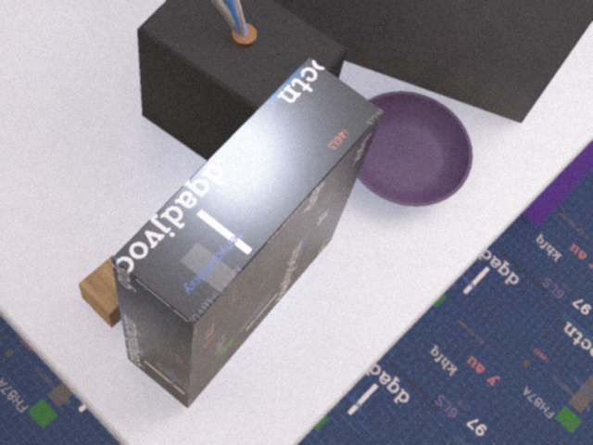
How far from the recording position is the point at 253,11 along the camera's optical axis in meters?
0.65

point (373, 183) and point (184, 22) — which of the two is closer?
point (184, 22)

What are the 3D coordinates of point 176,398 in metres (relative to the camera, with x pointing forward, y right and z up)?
(0.643, -0.086, -0.126)

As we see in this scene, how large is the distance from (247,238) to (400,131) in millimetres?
306

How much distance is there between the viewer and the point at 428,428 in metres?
1.59

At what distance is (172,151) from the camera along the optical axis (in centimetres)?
72.9

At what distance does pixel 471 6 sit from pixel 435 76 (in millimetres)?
96

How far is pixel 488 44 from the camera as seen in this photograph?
0.71 metres

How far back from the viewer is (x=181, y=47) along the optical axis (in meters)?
0.62

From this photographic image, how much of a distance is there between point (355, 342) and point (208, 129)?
0.20m

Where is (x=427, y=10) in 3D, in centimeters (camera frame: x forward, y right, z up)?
(69.7, 10.2, 16.5)

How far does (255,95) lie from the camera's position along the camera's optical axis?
2.024 ft

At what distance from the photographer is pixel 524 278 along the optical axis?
68.29 inches

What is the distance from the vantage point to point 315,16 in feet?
2.45

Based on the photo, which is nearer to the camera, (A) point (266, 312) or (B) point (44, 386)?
(A) point (266, 312)

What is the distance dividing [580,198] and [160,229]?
4.891ft

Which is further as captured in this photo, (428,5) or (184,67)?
(428,5)

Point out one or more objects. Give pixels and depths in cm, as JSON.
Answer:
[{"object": "bowl", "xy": [416, 151], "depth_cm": 75.3}]
